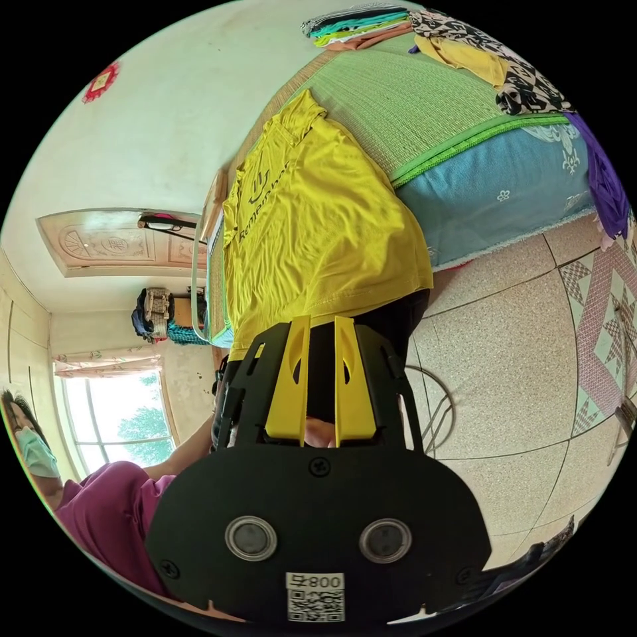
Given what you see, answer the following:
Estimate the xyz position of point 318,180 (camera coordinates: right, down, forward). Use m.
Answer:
(0.002, -0.240, 0.257)

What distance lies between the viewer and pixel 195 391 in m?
2.40

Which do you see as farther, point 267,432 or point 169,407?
point 169,407

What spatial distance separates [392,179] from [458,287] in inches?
21.02

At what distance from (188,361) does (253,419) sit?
3165 millimetres

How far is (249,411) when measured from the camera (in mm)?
64

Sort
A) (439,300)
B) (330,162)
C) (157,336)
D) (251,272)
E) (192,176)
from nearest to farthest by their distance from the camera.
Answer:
(330,162) → (251,272) → (439,300) → (192,176) → (157,336)

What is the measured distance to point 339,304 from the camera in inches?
8.40

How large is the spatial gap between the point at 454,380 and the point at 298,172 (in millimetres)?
768

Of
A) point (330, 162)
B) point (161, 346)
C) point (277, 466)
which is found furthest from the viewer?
point (161, 346)

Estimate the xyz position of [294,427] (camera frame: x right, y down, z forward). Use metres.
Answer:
(-0.008, 0.037, 0.061)

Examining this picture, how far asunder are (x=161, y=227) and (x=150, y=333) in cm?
136.9

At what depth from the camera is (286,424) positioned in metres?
0.06

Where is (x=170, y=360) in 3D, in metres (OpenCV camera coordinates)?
(-2.240, 0.550, 2.275)

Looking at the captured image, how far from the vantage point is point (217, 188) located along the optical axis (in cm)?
72.0

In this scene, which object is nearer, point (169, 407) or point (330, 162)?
point (330, 162)

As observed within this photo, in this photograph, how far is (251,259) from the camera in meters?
0.44

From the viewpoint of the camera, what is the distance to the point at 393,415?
6.3 centimetres

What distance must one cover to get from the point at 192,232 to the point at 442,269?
5.167 ft

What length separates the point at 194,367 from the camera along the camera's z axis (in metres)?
2.50

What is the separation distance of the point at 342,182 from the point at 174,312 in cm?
250.8

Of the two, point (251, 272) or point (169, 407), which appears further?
point (169, 407)

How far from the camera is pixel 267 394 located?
71 mm
